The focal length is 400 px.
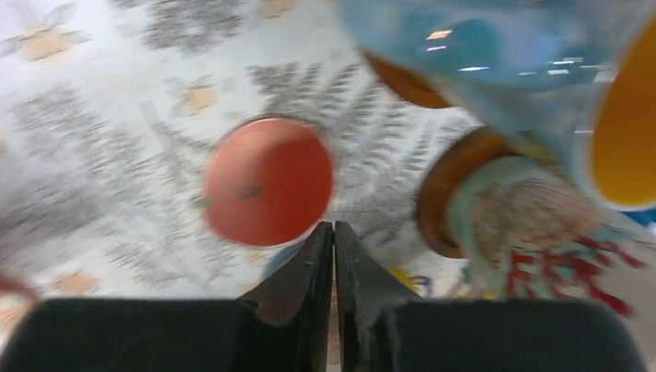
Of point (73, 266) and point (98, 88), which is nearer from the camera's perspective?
point (98, 88)

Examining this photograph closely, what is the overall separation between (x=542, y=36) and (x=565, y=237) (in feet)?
0.436

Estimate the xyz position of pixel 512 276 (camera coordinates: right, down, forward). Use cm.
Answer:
(9.7, 4.8, 20.9)

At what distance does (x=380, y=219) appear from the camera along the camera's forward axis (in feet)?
0.891

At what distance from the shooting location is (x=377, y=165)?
24.5 centimetres

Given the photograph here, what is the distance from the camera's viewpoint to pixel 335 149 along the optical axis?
230mm

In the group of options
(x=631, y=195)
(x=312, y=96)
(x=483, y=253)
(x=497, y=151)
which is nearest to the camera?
(x=631, y=195)

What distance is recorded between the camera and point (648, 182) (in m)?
0.125

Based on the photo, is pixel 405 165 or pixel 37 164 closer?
pixel 37 164

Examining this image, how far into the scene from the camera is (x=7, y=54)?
0.159 metres

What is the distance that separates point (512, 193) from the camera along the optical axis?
0.755 feet

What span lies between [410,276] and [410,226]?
0.053 m

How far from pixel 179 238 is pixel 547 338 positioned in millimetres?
227

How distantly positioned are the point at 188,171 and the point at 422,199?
0.148 meters

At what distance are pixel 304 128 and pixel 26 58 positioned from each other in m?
0.124

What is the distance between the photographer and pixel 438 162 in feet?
0.839

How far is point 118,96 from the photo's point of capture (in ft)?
0.591

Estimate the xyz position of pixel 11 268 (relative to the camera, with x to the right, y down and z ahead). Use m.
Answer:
(-0.166, 0.043, 0.213)

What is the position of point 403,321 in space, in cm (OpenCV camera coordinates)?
(0.6, 1.1, 3.2)

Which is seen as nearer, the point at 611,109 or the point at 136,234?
the point at 611,109

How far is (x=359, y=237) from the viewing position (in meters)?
0.275

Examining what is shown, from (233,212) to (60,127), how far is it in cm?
9.4

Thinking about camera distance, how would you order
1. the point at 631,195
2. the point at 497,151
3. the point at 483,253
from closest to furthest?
the point at 631,195 < the point at 483,253 < the point at 497,151
